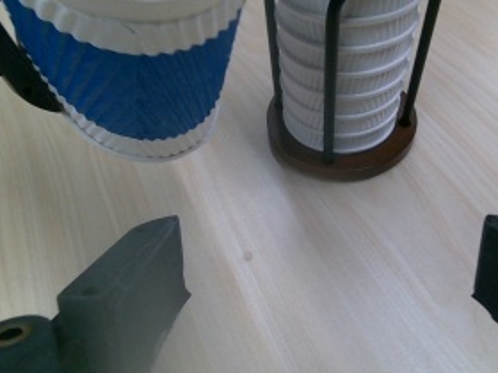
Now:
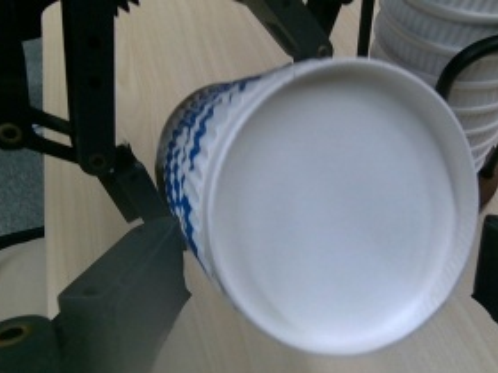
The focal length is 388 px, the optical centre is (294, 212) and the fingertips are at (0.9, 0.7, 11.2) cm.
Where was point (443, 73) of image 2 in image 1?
[328, 12]
